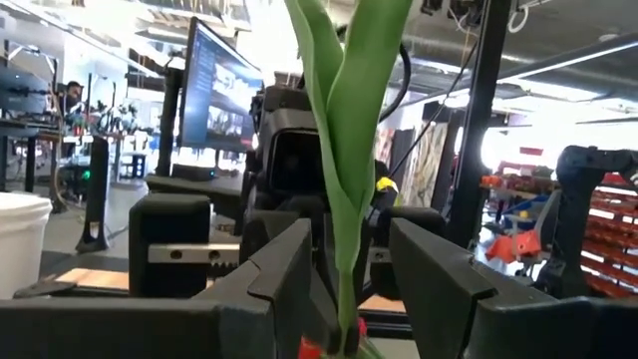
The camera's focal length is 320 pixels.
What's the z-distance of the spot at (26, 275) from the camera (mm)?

About 1924 mm

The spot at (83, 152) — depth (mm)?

About 3993 mm

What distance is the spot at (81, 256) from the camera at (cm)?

About 255.2 cm

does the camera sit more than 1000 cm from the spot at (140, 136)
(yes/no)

No

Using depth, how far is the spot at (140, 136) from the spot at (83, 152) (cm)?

About 95.7 cm

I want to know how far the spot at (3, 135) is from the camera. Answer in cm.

About 322.2 cm

